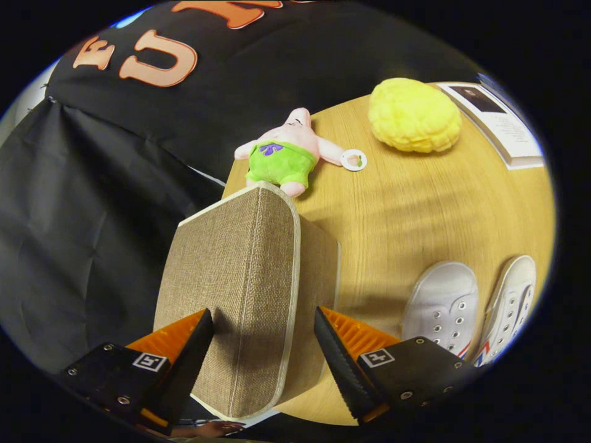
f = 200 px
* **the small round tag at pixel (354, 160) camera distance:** 343 mm.
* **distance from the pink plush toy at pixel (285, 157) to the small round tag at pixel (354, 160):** 125 mm.
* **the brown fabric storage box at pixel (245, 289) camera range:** 136 mm.
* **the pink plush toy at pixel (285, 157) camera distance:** 331 mm.
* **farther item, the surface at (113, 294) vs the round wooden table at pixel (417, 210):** The surface at (113, 294).
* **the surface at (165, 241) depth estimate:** 712 mm.
